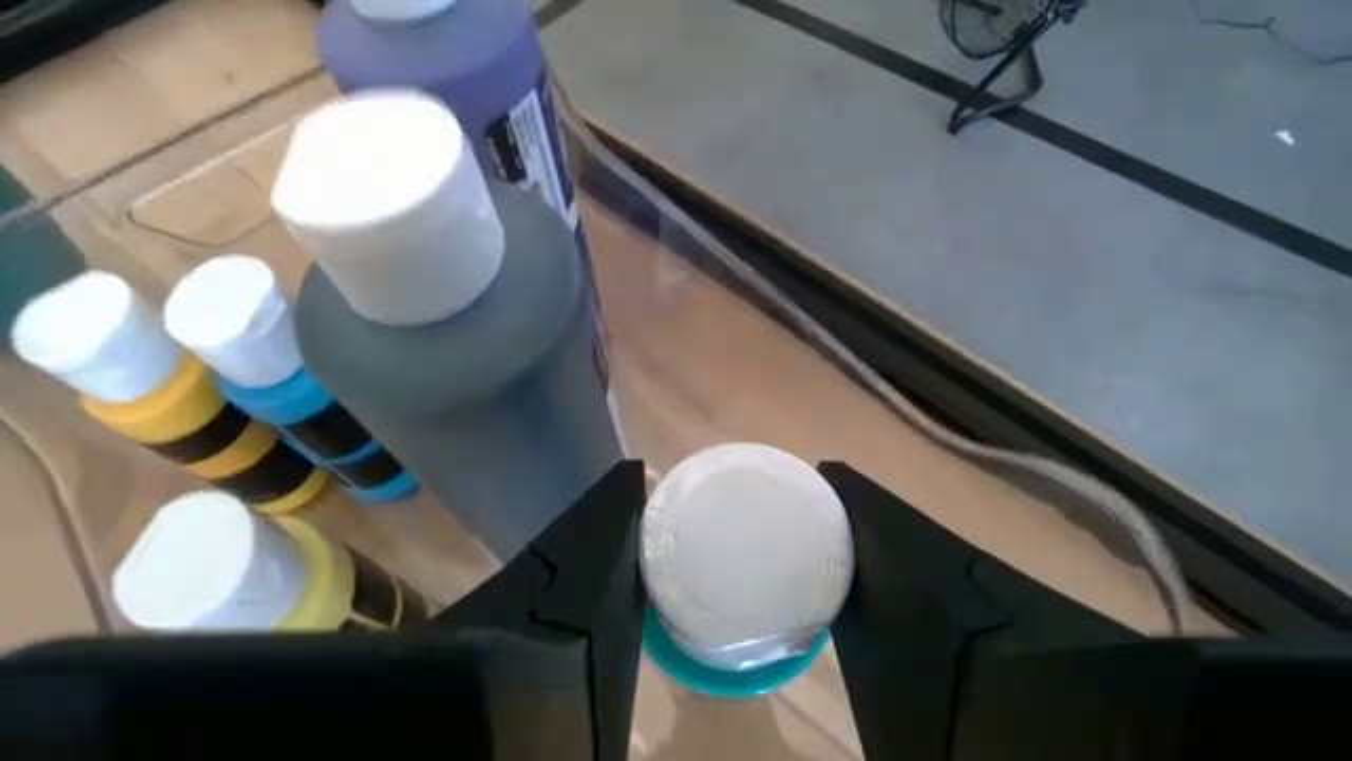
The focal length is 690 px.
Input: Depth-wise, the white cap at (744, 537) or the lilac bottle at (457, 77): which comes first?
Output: the white cap
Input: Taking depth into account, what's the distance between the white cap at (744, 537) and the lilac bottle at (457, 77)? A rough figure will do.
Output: 12 cm
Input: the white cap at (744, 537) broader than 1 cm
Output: yes
